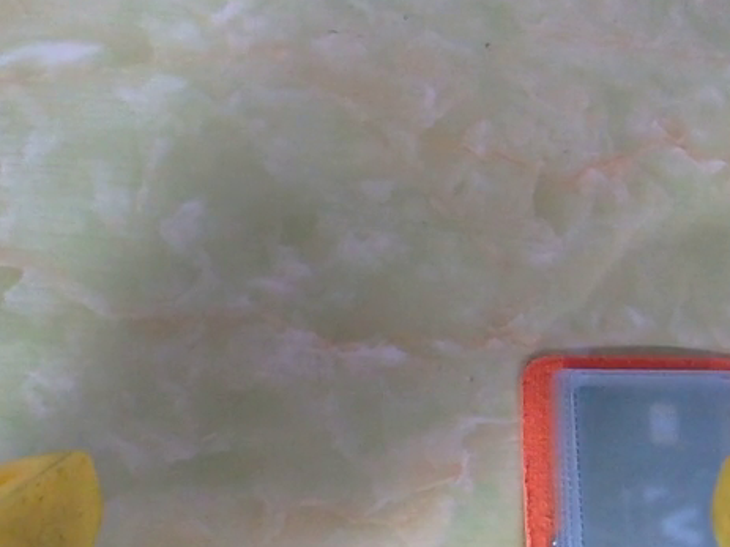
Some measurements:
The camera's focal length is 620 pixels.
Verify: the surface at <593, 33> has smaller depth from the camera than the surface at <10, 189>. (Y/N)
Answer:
N
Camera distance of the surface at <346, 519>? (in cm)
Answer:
16.5 centimetres.
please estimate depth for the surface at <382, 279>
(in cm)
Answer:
Estimated at 17.9 centimetres.
